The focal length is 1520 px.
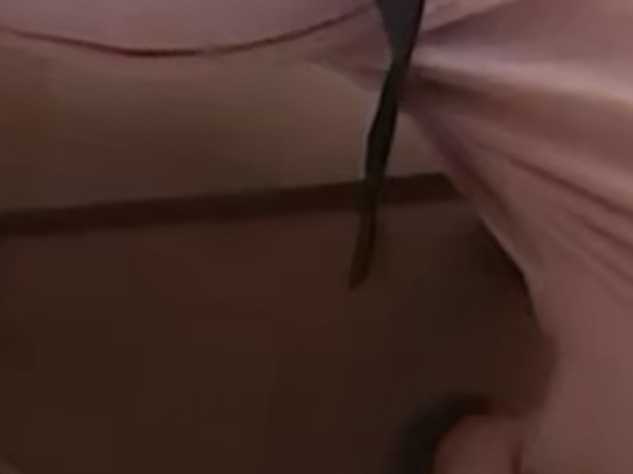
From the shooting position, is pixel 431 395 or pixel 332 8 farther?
pixel 431 395

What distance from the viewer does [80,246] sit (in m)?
0.83

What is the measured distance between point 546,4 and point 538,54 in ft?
0.05

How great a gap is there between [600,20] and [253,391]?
426mm

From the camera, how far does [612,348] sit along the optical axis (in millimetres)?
459

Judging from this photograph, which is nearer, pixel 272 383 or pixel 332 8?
pixel 332 8

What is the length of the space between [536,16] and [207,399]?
0.43 metres

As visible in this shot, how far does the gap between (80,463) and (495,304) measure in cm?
23.8

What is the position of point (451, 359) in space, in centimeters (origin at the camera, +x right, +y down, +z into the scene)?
(6.8, 6.2, 76.8)

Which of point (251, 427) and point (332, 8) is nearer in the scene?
point (332, 8)

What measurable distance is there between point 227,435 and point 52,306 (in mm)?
120

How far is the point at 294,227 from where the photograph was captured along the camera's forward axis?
81.2cm

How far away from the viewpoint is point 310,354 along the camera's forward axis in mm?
799

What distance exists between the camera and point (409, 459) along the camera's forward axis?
770 millimetres

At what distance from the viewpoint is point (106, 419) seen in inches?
32.00

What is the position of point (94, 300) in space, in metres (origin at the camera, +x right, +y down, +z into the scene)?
(-0.121, 0.035, 0.823)

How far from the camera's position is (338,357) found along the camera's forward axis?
794 mm

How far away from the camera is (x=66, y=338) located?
0.82 metres

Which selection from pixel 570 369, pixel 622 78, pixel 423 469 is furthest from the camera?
pixel 423 469

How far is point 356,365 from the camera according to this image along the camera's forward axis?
2.591ft

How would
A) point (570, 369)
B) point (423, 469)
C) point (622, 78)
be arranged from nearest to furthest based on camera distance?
point (622, 78) < point (570, 369) < point (423, 469)

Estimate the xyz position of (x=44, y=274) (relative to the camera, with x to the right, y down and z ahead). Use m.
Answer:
(-0.149, 0.021, 0.825)

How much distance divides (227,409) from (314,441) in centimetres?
5.2
